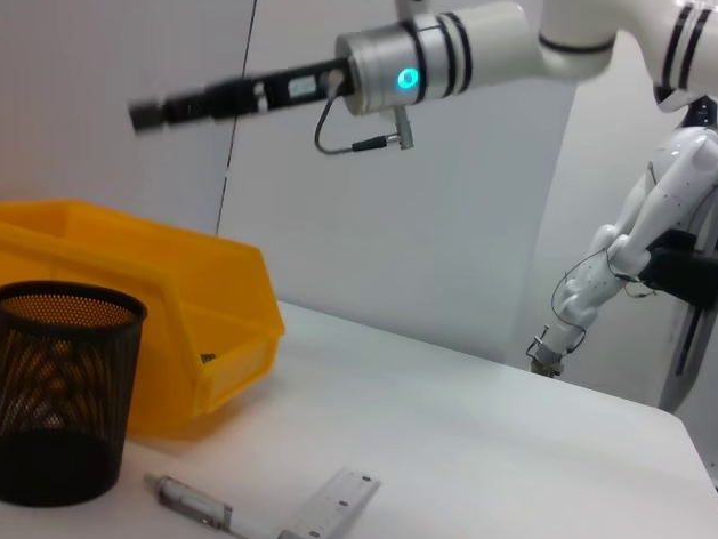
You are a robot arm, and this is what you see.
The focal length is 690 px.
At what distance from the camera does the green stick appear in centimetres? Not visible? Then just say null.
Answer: null
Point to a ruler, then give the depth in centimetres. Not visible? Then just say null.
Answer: (x=332, y=511), 42.1cm
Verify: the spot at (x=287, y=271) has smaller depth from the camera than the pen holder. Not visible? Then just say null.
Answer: no
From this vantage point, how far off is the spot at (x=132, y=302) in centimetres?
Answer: ~41.8cm
